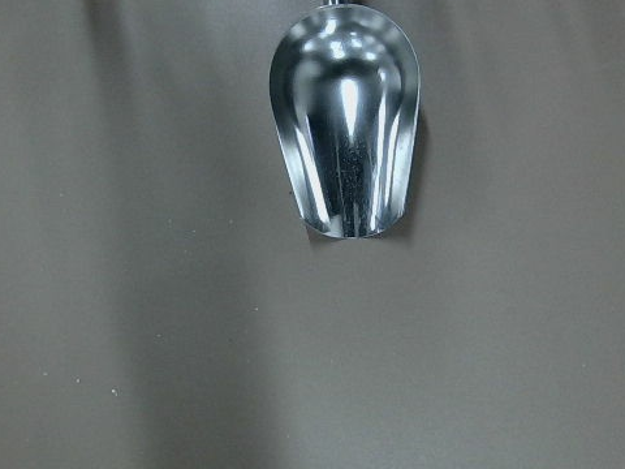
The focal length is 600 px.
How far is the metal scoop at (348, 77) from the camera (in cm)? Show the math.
Real span ≈ 9.5 cm
Edge pixels: (270, 77), (419, 77)
Span in pixels = 419 - 270 = 149 px
Depth = focal length × real span / span in pixels = 600 × 9.5 / 149 = 38.3 cm
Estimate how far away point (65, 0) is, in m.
0.444
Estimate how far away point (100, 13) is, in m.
0.441
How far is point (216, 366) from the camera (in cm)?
41.1
